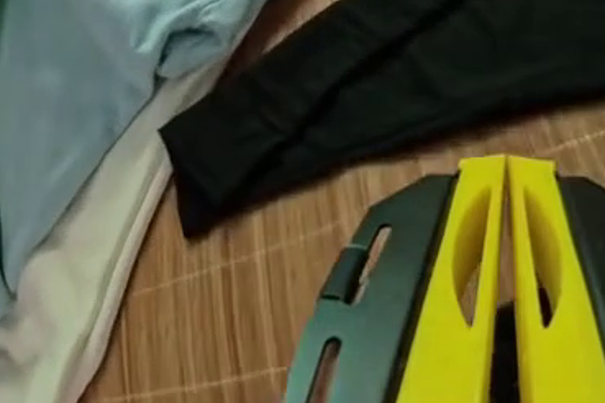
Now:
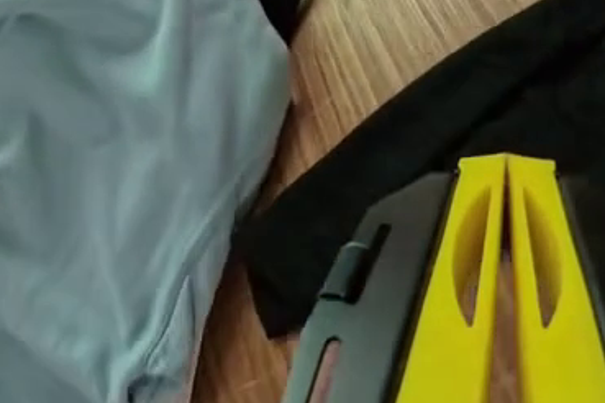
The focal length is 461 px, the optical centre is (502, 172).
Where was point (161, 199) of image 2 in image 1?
out of view
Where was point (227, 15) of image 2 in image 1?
out of view
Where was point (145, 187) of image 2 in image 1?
out of view
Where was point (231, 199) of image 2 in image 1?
out of view
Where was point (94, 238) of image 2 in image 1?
out of view
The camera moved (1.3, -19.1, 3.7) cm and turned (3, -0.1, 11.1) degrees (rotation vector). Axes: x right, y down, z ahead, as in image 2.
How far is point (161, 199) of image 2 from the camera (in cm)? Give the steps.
In image 1: out of view, so can't triangulate
Depth ≈ 28.7 cm
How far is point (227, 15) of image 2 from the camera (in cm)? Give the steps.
In image 1: out of view, so can't triangulate
Depth ≈ 33.0 cm
